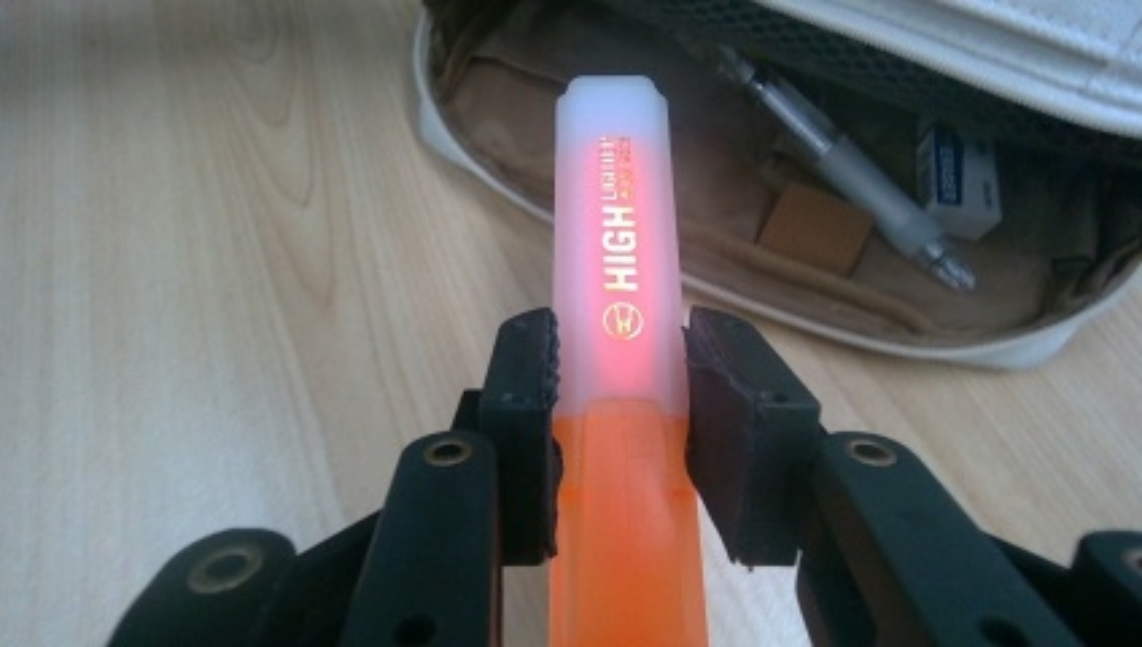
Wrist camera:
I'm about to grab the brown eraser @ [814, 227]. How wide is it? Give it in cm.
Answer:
2.5
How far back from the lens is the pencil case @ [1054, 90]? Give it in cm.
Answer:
11.4
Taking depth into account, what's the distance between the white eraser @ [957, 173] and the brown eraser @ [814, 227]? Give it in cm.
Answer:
4.3
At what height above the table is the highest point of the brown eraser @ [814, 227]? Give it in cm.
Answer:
1.7
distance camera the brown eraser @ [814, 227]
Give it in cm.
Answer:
16.4
